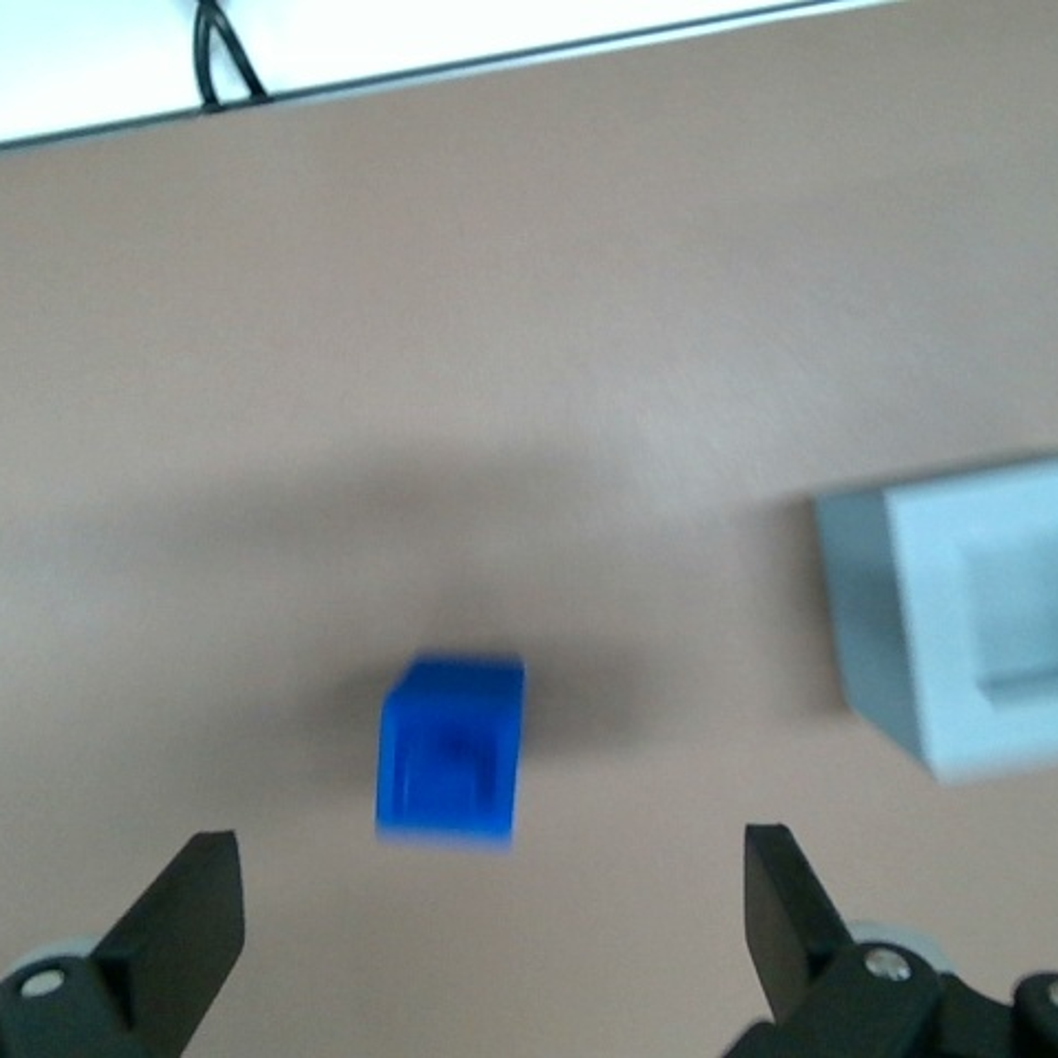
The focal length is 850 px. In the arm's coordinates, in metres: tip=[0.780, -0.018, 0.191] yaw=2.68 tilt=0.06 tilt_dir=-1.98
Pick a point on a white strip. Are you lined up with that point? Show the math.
White strip: at (104, 89)
Going straight down, the gripper lands at: (535, 630)
Offset right in the picture ≈ -0.167 m
Offset up in the picture ≈ 0.221 m
Picture right, in the arm's axes = (cos(yaw), sin(yaw)) = (cos(2.68), sin(2.68)) = (-0.895, 0.445)
Picture up, in the arm's axes = (-sin(yaw), cos(yaw)) = (-0.445, -0.895)
Move = offset right · picture right + offset up · picture up = -0.167 · (-0.895, 0.445) + 0.221 · (-0.445, -0.895) = (0.051, -0.272) m
Goal = tip + move = (0.780, -0.018) + (0.051, -0.272) = (0.831, -0.290) m
Length of the move = √(0.051² + (-0.272)²) = 0.277 m
Lined up (within 0.02 m)? 0.277 ≥ 0.02, so no
